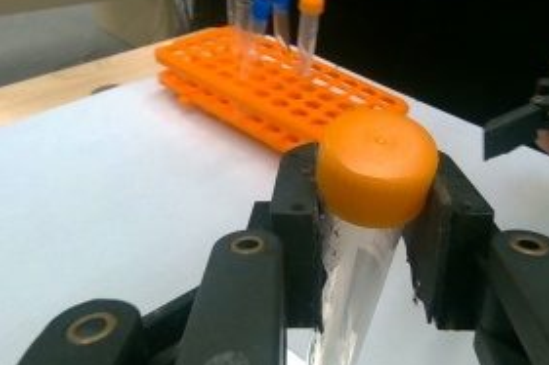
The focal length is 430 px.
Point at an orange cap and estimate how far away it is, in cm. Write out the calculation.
Position in the image: (378, 162)
Edge pixels: (317, 160), (433, 177)
Size in pixels = √((433 - 317)² + (177 - 160)²) = 117 px
Real size ≈ 2.4 cm
Distance = focal length · real size / size in pixels = 430 · 2.4 / 117 = 8.8 cm
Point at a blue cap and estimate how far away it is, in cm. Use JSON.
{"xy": [262, 2], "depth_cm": 35.2}
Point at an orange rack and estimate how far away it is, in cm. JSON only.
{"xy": [276, 104], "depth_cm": 39.0}
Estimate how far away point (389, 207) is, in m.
0.082
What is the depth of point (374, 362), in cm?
25.8
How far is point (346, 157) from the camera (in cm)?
8.3
